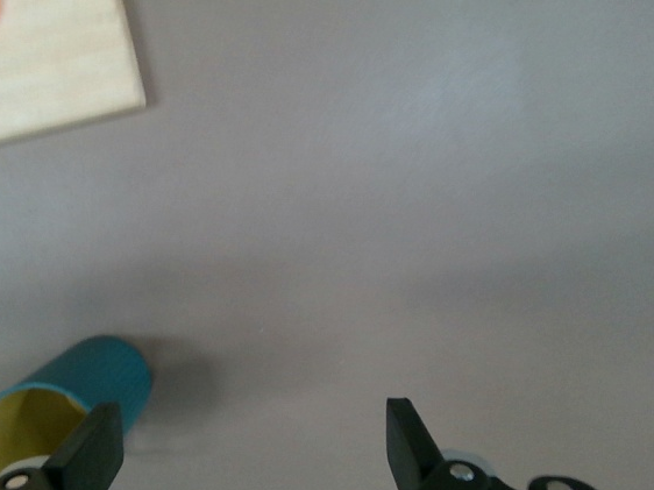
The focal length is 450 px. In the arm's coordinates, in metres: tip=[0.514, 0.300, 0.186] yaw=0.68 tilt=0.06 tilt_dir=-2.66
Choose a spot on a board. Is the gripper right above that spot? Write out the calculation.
Board: pixel (55, 66)
Going straight down, the gripper lands at: (282, 295)
Offset right in the picture ≈ -0.157 m
Offset up in the picture ≈ 0.168 m
Picture right, in the arm's axes = (cos(yaw), sin(yaw)) = (cos(0.68), sin(0.68)) = (0.778, 0.629)
Picture up, in the arm's axes = (-sin(yaw), cos(yaw)) = (-0.629, 0.778)
Move = offset right * picture right + offset up * picture up = -0.157 * (0.778, 0.629) + 0.168 * (-0.629, 0.778) = (-0.228, 0.032) m
New position = tip + move = (0.514, 0.300) + (-0.228, 0.032) = (0.286, 0.332) m
Length of the move = sqrt((-0.228)^2 + 0.032^2) = 0.230 m
Lined up (within 0.02 m)? 0.230 >= 0.02, so no
